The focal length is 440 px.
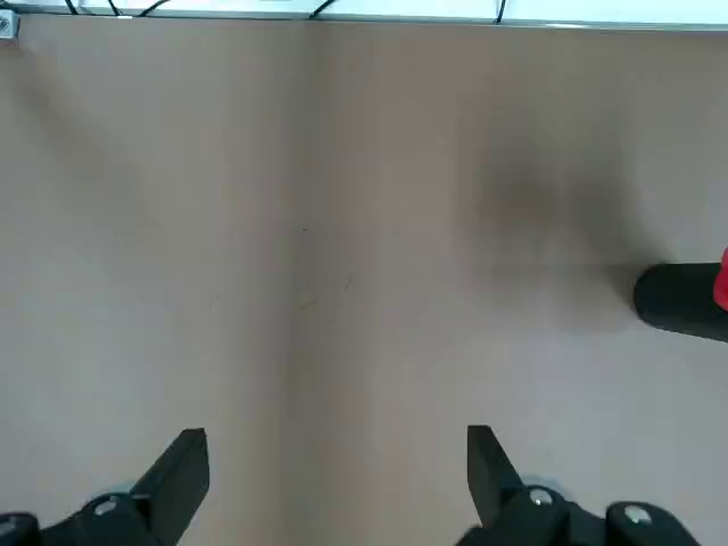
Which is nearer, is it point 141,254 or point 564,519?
point 564,519

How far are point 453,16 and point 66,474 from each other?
87.4cm

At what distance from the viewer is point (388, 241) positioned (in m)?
0.637

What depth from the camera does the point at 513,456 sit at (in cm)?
63.6

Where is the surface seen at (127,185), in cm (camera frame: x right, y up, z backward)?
(-34.6, 13.0, -63.8)

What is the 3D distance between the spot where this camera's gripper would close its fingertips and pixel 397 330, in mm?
485

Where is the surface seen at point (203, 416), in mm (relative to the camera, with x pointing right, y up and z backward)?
(-236, -206, -637)

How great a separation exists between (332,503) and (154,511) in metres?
0.596

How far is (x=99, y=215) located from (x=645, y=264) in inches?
31.46

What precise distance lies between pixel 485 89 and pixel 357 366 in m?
0.444

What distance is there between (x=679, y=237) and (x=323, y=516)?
66.0cm

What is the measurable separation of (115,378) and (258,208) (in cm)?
32.4

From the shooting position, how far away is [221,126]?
638 millimetres

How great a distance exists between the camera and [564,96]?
637 millimetres

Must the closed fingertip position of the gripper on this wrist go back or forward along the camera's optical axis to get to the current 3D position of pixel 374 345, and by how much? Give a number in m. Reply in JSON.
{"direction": "forward", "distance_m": 0.482}

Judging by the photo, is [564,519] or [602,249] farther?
[602,249]

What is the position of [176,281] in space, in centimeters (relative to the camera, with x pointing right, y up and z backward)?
(-27.4, -1.0, -63.8)

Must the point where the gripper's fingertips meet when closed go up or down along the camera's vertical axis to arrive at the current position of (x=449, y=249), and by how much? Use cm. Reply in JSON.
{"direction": "up", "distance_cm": 9.1}

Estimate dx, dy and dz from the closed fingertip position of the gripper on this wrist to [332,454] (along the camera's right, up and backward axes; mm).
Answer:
(-39, -206, -481)

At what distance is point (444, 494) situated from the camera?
0.637m

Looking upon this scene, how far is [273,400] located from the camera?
63.7cm

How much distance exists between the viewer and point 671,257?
637mm

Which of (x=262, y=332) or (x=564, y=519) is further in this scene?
(x=262, y=332)

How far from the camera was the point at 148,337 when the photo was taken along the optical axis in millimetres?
637

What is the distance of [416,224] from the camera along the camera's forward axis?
0.637m
